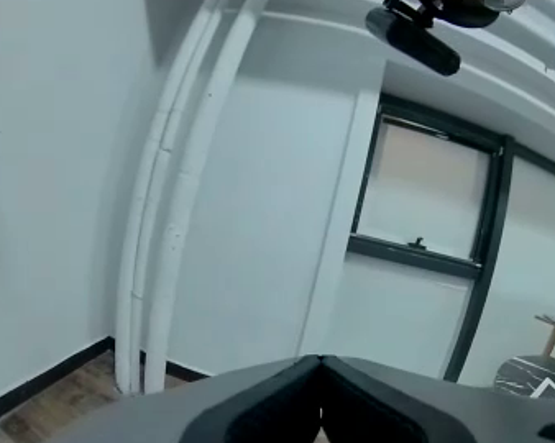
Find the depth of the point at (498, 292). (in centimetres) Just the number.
114.8
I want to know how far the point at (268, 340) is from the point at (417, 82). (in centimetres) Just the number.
148.5
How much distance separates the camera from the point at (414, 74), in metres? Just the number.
1.015
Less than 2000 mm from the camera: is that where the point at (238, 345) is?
yep
